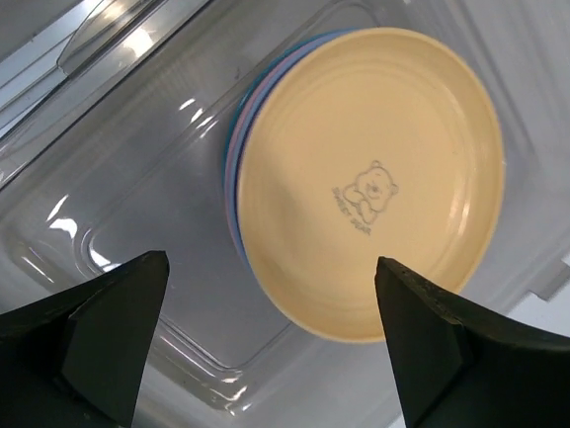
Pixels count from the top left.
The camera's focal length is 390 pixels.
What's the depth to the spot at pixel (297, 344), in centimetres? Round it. 35 centimetres
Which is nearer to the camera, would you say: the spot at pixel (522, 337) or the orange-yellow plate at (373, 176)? the spot at pixel (522, 337)
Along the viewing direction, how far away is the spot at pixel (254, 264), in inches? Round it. 9 inches
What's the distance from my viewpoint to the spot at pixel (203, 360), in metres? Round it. 0.33 metres
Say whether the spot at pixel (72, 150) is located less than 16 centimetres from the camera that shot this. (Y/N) N
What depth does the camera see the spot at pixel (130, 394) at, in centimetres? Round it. 12 centimetres
